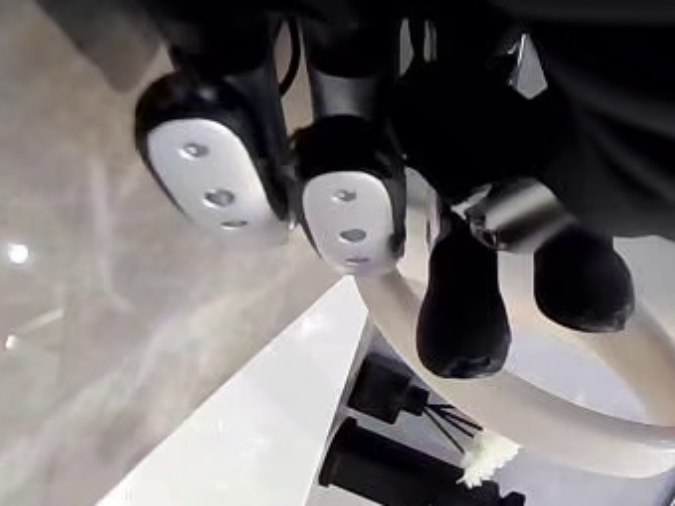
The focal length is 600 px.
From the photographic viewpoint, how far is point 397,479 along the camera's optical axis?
499 millimetres

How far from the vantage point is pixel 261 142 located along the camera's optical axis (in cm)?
9.3

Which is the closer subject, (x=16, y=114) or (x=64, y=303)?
(x=16, y=114)

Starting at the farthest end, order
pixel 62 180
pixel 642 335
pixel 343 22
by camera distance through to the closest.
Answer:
pixel 642 335
pixel 62 180
pixel 343 22

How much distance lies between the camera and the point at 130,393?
0.156m

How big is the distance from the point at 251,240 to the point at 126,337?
0.049 metres

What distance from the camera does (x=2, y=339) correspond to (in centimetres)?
10.8

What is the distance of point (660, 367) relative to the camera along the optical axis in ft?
0.491

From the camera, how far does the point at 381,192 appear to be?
93 mm

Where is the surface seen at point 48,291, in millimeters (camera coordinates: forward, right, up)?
(114, -49, -7)

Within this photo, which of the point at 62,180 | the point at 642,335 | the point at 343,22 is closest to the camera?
the point at 343,22

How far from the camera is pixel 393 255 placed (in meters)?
0.112

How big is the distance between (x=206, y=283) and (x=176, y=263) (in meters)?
0.022

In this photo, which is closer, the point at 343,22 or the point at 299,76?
the point at 343,22

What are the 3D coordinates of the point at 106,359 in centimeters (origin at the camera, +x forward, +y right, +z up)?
(14.0, -4.9, -2.3)

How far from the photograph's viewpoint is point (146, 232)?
0.137 m

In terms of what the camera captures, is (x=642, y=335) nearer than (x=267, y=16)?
No

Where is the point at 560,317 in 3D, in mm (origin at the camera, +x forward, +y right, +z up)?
(103, 40, -12)

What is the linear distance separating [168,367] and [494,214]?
11.0cm

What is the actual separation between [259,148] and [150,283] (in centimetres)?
6.6

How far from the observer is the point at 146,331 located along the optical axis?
15.3 centimetres

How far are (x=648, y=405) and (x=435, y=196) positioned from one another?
3.53 inches

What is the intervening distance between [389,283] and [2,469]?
83 mm
